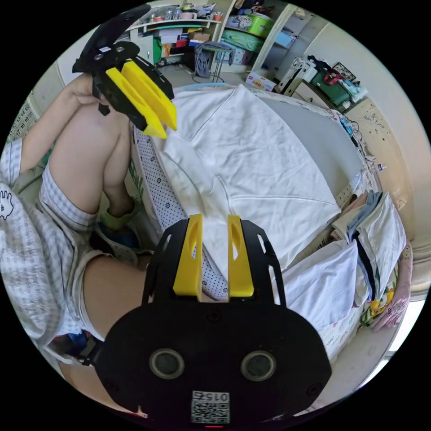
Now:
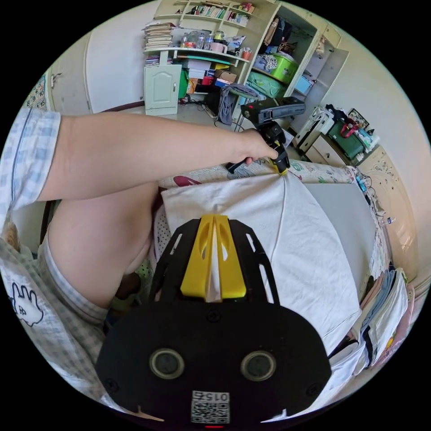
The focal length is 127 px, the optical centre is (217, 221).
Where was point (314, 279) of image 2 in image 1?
[266, 150]
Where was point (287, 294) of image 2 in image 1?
[234, 150]
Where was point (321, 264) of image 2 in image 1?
[275, 143]
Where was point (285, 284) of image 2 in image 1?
[231, 144]
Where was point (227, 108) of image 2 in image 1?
[203, 63]
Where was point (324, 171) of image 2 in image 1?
[294, 101]
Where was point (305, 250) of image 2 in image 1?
[253, 129]
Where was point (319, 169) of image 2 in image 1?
[288, 98]
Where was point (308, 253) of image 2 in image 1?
[257, 132]
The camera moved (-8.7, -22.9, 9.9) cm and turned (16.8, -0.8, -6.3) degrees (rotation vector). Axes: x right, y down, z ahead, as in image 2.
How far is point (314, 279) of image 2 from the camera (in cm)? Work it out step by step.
Match in image 1: (266, 150)
Lens distortion: too large to triangulate
Estimated depth ≈ 24.5 cm
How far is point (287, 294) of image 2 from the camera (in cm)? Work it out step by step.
Match in image 1: (234, 150)
Lens distortion: too large to triangulate
Estimated depth ≈ 21.8 cm
